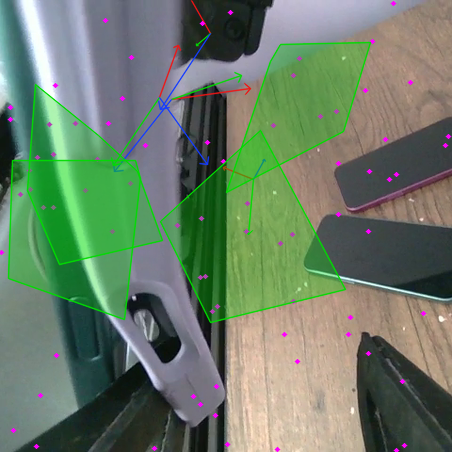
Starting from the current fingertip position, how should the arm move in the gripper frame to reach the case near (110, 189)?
Looks like 2.0 cm to the left, 5.7 cm up and 3.1 cm back.
